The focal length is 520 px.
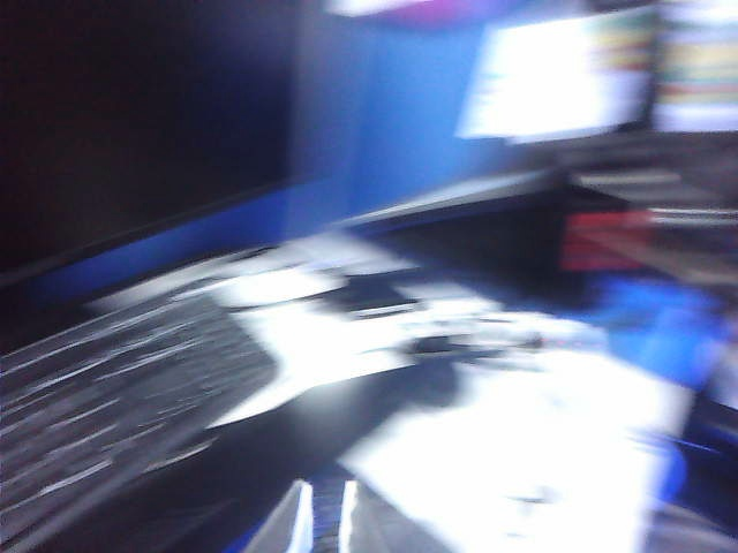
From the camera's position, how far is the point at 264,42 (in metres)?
0.489

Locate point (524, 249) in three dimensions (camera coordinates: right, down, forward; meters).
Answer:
(0.051, -0.010, 0.183)

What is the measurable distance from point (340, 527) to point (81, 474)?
193mm

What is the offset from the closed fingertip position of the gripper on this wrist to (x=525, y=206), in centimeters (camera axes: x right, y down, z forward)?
(5.9, -6.2, 8.3)

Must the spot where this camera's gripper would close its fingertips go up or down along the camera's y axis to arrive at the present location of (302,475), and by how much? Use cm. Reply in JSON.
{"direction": "down", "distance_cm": 11.6}

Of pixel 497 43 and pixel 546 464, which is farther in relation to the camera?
pixel 497 43

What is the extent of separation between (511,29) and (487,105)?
8.8 cm

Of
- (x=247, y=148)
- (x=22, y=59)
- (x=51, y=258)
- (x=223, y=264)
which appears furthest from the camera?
(x=223, y=264)

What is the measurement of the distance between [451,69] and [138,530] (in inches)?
23.31

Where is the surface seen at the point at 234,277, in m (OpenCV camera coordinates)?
(-0.186, -0.001, 0.675)

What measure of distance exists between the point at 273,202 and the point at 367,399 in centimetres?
45.3

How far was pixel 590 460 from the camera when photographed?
0.486 m

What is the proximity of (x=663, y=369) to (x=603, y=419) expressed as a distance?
0.135 m

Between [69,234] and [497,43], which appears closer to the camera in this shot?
[69,234]

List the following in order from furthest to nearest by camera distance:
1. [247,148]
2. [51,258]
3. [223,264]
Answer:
[223,264], [247,148], [51,258]

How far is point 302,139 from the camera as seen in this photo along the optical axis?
60.3 cm

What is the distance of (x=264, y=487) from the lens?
0.396 m

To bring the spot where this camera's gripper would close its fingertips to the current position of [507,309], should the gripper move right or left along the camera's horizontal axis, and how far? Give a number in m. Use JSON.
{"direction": "right", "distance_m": 0.057}

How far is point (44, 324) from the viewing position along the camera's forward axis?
464 mm

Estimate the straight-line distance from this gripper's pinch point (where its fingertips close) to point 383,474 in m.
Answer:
0.367

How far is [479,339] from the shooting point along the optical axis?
613 millimetres

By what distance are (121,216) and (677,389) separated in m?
0.600

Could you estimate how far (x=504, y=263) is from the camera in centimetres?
18.6

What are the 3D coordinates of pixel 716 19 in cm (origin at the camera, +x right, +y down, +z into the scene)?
(31.4, -24.1, 48.5)

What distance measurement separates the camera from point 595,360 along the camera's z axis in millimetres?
617

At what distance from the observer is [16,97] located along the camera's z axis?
33.6 cm

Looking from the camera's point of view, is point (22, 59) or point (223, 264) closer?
point (22, 59)
